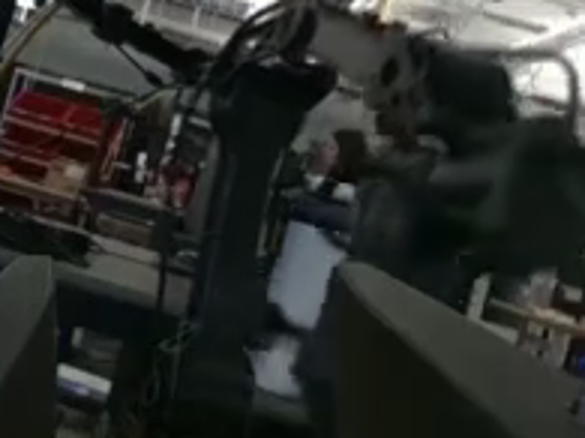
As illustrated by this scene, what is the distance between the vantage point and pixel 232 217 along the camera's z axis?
2.547ft

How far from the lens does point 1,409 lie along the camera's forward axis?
0.233 ft

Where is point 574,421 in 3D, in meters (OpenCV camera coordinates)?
(0.019, 0.014, 0.074)

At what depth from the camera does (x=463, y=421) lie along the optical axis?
0.078 meters

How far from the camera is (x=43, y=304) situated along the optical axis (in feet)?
0.296

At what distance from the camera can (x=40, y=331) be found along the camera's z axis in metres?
0.085

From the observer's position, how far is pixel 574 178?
52.1 cm

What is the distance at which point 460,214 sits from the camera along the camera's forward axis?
0.519m

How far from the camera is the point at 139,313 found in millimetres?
829

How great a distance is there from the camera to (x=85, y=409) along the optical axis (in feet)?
2.757
